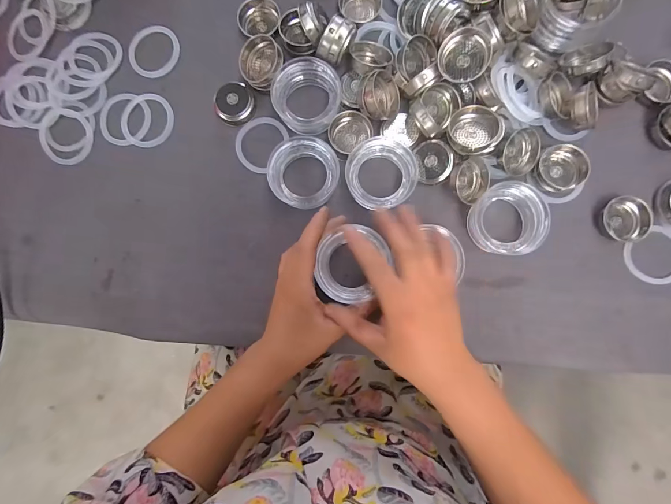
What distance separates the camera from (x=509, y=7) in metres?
0.303

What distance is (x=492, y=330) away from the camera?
0.331m

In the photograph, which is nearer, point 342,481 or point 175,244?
point 342,481

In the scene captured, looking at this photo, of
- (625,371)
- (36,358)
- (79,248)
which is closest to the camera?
(625,371)

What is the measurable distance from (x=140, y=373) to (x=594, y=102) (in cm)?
133.2

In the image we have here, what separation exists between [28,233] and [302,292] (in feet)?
1.026

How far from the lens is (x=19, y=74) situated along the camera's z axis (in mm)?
374

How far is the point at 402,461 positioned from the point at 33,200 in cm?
45.8

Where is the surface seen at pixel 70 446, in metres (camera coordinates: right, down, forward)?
(-0.879, 0.644, 1.100)

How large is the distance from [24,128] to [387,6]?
42.2 cm

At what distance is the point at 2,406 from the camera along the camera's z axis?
978 millimetres

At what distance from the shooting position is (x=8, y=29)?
0.386 meters

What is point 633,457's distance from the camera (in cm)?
100.6

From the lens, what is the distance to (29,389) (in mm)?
1009

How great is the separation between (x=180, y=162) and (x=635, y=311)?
49.1 centimetres

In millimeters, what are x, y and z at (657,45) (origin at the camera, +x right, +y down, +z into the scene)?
(341, -219, 351)

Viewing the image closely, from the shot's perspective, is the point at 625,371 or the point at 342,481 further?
the point at 625,371

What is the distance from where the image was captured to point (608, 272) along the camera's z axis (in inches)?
13.01

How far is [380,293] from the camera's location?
0.254 m

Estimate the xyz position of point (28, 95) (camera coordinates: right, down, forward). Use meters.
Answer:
(-0.345, -0.176, 0.373)

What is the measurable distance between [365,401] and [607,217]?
0.336m

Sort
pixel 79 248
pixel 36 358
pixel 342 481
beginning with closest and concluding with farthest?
pixel 342 481 < pixel 79 248 < pixel 36 358
